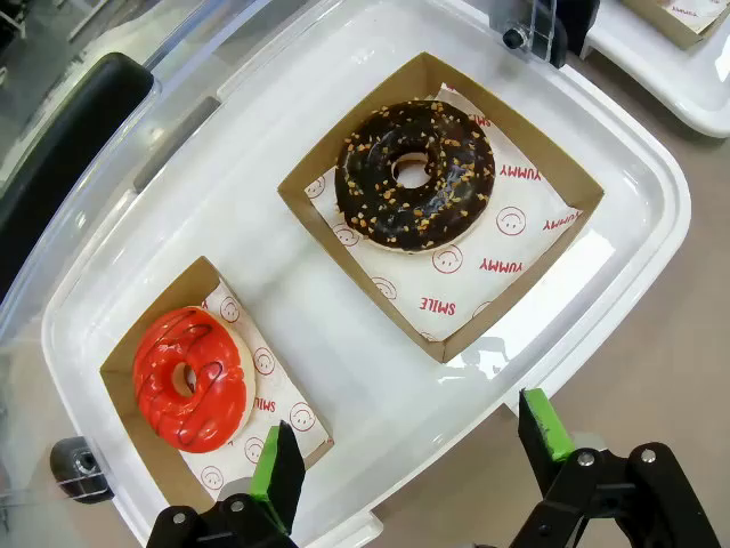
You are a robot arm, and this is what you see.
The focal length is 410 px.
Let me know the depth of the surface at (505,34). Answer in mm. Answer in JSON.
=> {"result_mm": 224}
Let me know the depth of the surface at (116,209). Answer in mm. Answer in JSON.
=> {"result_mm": 294}
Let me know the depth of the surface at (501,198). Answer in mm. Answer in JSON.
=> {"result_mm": 239}
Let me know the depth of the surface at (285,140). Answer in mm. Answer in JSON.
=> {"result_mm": 278}
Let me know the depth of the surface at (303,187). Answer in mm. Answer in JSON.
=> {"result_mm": 257}
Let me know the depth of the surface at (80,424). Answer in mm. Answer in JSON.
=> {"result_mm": 263}
